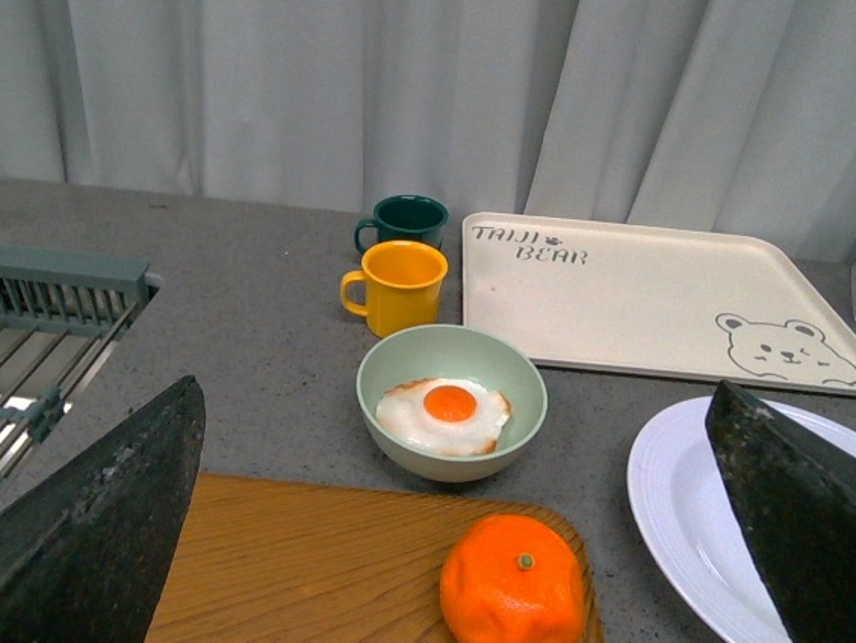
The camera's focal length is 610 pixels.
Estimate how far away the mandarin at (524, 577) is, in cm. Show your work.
Actual span: about 7.4 cm
Edge pixels: (440, 577), (584, 577)
Span in pixels = 584 - 440 = 144 px
Depth = focal length * actual span / span in pixels = 610 * 7.4 / 144 = 31.3 cm
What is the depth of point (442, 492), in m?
0.42
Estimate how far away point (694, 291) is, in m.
0.65
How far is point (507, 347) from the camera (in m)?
0.47
